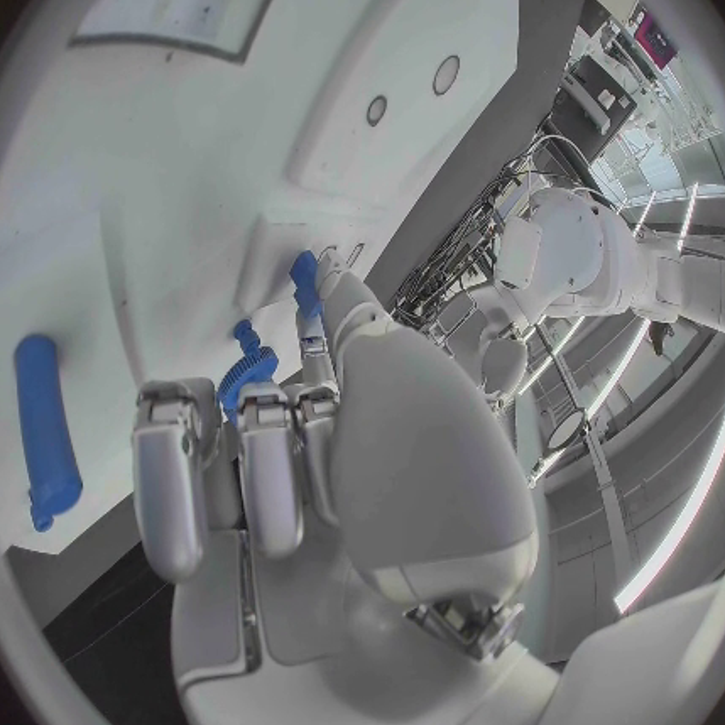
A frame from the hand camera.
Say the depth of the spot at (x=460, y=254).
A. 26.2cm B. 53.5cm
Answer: B.
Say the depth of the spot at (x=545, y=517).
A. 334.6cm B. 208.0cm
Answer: B.
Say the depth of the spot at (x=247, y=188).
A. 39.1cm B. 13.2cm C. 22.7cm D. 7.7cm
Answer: D.
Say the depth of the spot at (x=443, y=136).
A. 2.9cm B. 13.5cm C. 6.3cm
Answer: B.
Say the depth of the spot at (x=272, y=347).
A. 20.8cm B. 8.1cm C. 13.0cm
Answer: A.
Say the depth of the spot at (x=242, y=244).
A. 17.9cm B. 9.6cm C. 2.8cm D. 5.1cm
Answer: B.
